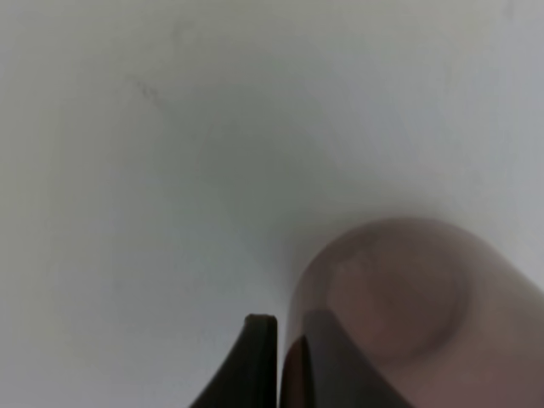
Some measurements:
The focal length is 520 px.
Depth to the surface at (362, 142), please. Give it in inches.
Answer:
Looks like 5.6 inches.
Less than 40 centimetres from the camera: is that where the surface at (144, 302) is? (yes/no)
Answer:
yes
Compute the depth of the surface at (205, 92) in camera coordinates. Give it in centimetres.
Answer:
About 14.5 centimetres from the camera.
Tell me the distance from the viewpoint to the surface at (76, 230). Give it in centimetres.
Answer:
16.1 centimetres.
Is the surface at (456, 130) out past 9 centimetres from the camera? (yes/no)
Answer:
yes
